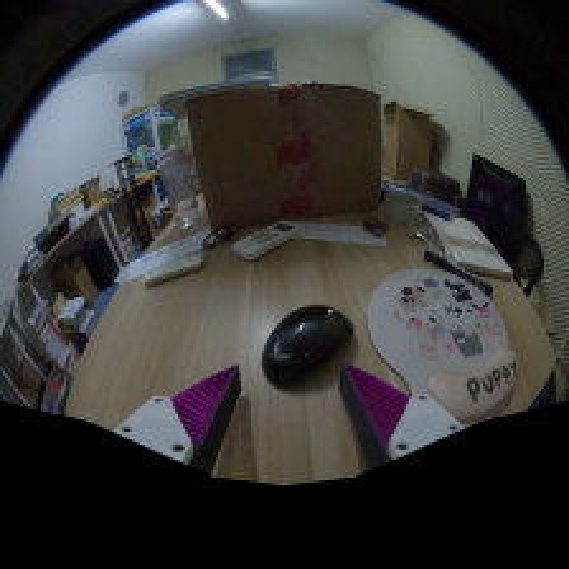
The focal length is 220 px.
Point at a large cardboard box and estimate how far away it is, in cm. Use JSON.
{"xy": [267, 156], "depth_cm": 39.1}
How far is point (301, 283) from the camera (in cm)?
31.5
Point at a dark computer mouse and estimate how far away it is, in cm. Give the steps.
Location: (308, 336)
Endpoints: (281, 322), (321, 362)
Size in pixels = √((321 − 281)² + (362 − 322)²) = 57 px
Actual size ≈ 5.6 cm
Depth = focal length × actual size / size in pixels = 220 × 5.6 / 57 = 21.6 cm
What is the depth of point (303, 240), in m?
0.416
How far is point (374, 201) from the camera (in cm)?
49.6
